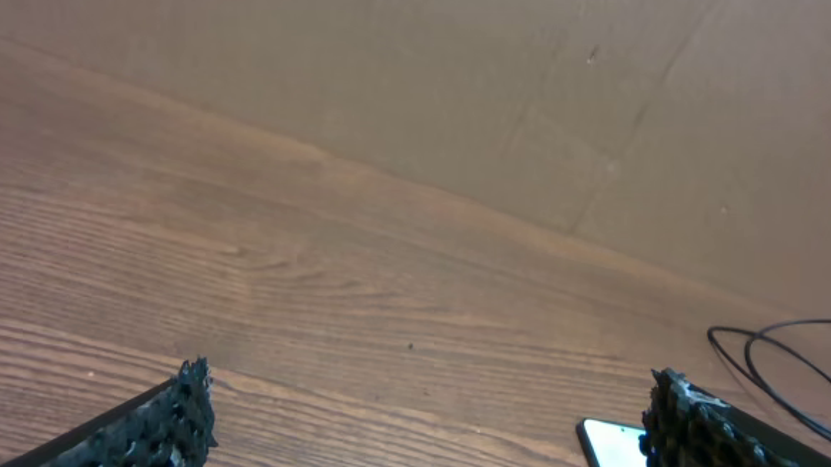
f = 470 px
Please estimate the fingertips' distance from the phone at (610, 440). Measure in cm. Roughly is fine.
about 30cm

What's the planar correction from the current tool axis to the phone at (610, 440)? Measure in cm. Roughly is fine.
right by 13cm; down by 22cm

